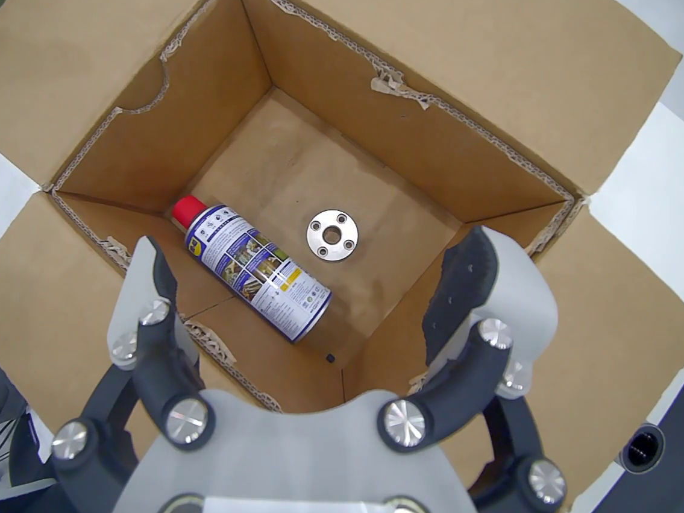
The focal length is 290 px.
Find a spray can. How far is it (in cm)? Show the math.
Position in the image: (256, 264)
Edge pixels: (176, 204), (317, 322)
Span in pixels = √((317 - 176)² + (322 - 204)²) = 184 px
Physical span ≈ 19.1 cm
Depth = focal length · physical span / span in pixels = 290 · 19.1 / 184 = 30.1 cm
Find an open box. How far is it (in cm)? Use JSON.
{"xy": [355, 96], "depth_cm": 25.3}
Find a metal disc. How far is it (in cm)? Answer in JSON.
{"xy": [332, 236], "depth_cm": 33.0}
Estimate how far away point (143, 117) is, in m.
0.240
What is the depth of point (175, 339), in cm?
8.1
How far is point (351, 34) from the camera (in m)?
0.197
